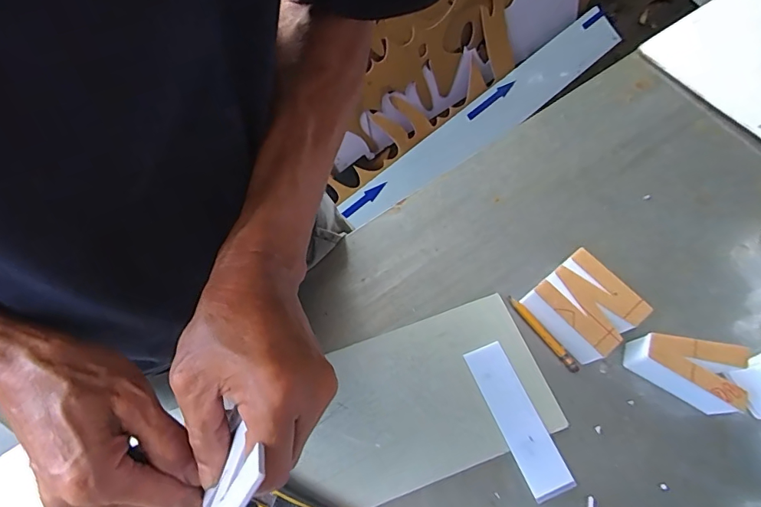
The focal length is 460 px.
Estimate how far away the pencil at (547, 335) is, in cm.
45.5
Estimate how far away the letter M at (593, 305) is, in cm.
44.5
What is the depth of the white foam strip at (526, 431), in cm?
41.9
